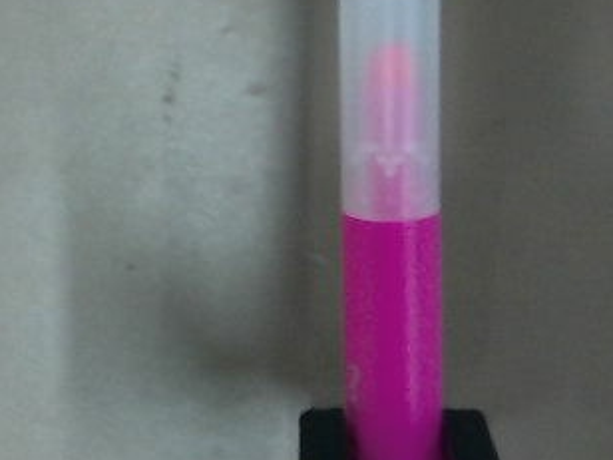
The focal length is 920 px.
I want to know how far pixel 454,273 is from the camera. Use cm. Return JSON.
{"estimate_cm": 16.4}
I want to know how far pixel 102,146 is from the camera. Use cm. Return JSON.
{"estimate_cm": 16.2}
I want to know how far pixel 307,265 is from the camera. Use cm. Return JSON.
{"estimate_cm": 16.6}
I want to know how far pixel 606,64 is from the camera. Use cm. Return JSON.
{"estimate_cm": 15.6}
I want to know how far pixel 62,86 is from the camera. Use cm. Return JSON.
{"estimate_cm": 16.0}
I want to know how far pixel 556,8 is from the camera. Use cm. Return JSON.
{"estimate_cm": 15.4}
